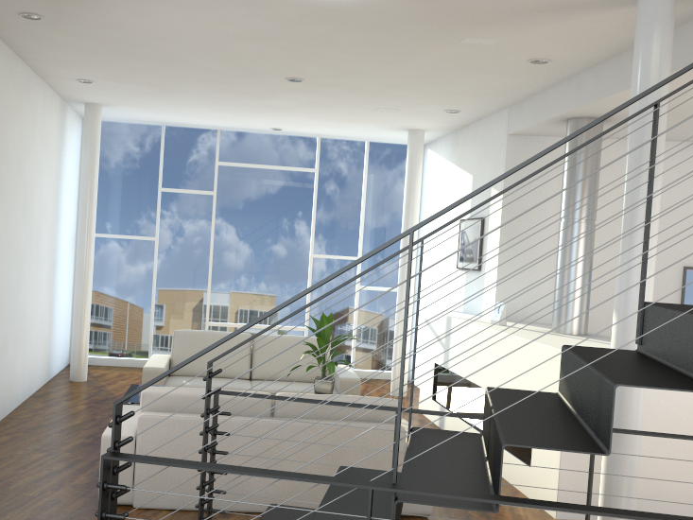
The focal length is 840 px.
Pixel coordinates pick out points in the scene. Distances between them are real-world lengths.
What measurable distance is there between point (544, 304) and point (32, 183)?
383cm

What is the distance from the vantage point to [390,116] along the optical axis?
6.95 meters

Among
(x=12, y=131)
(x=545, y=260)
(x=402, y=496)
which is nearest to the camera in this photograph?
(x=402, y=496)

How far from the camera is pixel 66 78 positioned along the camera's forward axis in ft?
19.8

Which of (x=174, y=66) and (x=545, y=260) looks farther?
(x=545, y=260)

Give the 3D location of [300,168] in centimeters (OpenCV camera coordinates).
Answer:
(-47, -92, 843)

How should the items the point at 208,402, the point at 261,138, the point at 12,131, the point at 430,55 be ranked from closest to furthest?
the point at 208,402 → the point at 430,55 → the point at 12,131 → the point at 261,138

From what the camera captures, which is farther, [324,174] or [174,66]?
[324,174]

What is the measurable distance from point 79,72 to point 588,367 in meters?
4.55

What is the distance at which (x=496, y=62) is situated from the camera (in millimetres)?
4885

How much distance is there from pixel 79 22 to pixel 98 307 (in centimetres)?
424

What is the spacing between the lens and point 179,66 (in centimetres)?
543

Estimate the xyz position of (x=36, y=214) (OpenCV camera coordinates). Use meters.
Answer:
(-2.33, -0.35, 6.19)

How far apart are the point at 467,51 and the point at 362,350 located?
176 inches

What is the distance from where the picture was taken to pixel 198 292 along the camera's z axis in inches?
327

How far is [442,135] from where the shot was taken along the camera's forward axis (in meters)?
7.85

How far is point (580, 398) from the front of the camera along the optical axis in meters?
2.44

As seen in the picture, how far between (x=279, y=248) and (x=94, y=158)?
213 cm

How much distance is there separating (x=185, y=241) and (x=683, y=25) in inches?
214

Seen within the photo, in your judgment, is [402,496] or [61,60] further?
[61,60]

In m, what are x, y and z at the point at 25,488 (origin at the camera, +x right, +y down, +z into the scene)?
(-1.58, 1.13, 4.03)

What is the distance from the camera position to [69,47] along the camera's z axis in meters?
5.05

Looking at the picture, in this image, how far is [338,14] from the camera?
4.06m
